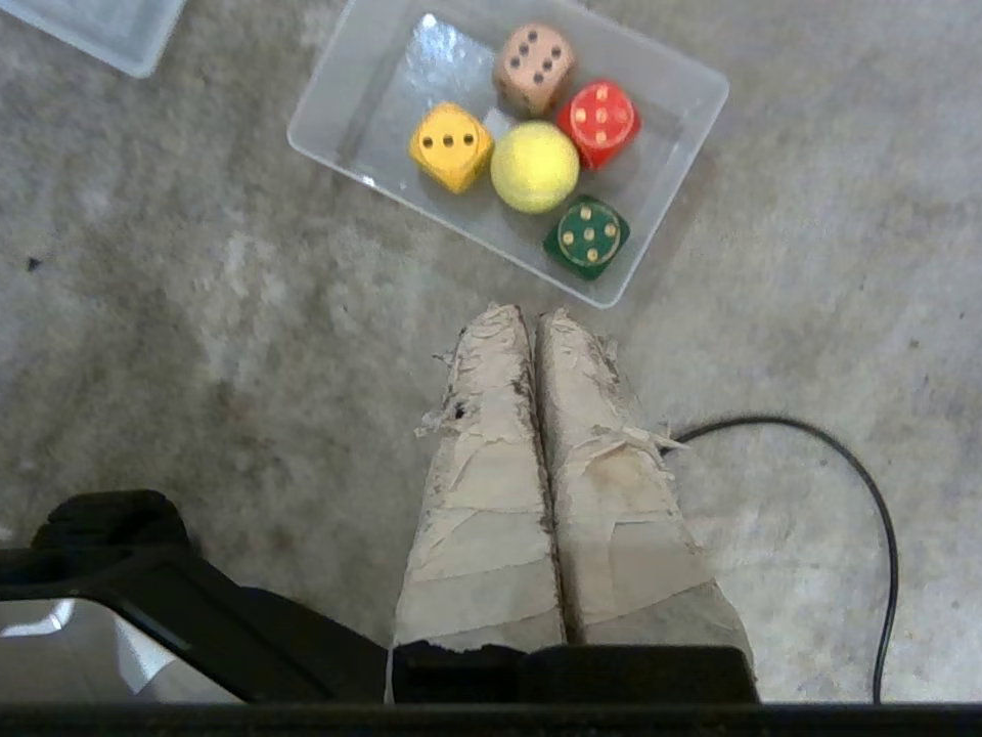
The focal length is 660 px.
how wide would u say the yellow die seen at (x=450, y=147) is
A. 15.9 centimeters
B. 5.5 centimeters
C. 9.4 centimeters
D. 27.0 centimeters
B
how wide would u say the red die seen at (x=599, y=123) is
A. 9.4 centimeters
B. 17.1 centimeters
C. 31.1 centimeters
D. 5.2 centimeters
D
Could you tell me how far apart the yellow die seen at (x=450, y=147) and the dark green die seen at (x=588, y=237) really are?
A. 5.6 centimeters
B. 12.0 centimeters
B
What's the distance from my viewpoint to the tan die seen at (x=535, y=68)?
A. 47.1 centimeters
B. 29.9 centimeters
A
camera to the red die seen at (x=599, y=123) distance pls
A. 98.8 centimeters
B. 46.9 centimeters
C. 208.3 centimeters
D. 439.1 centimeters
B
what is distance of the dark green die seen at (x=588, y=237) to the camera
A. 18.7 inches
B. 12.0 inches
A
